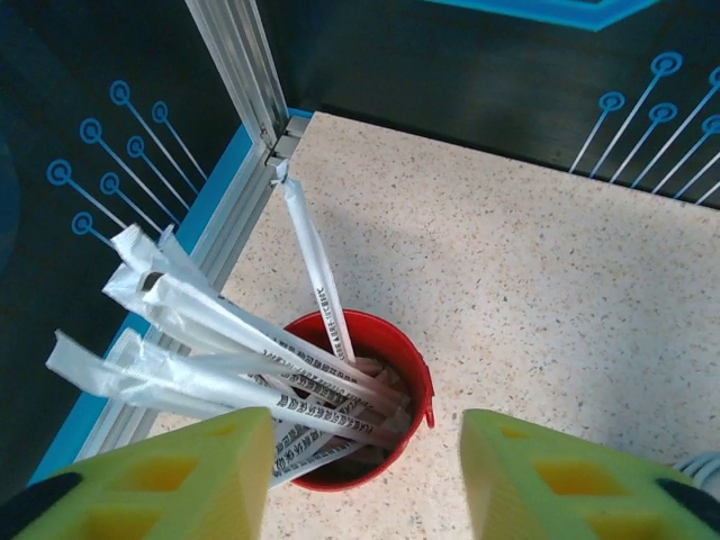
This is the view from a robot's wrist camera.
How far must the arm move sideways so the gripper is aligned with the red bucket at pixel (414, 362)? Reply in plain English.
Looks like 0.027 metres to the right.
The red bucket at pixel (414, 362): still ahead of the fingertips after they advance 0.2 metres in the direction they face? (yes/no)
No.
